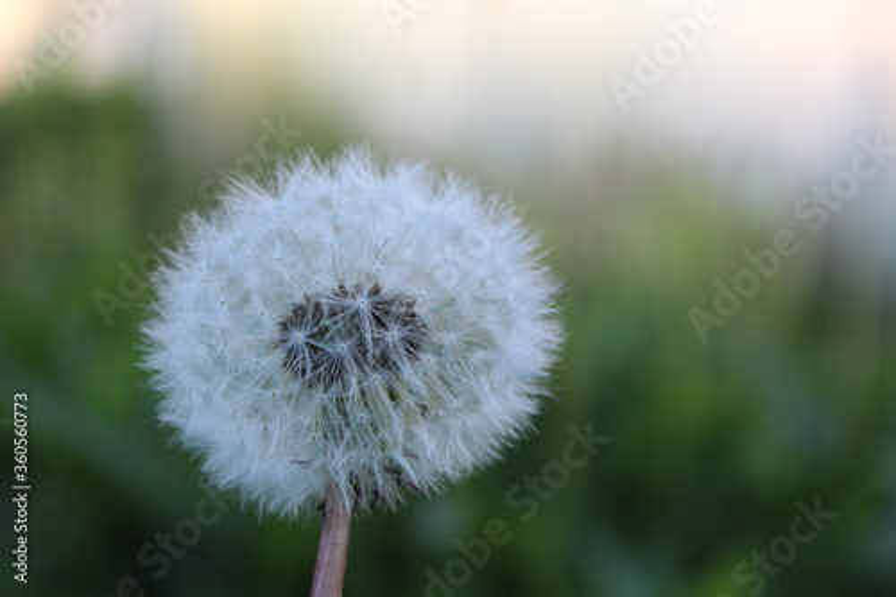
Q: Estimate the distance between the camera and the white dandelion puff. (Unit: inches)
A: 6.5 inches
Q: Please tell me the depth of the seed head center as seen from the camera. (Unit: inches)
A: 6.4 inches
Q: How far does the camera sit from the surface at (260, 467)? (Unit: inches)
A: 6.5 inches
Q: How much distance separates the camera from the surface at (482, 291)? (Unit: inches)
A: 6.8 inches
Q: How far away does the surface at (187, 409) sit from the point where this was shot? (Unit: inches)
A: 6.7 inches
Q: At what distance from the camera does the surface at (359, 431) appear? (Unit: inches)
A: 6.4 inches
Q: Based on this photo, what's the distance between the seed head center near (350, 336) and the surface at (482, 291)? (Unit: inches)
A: 0.7 inches
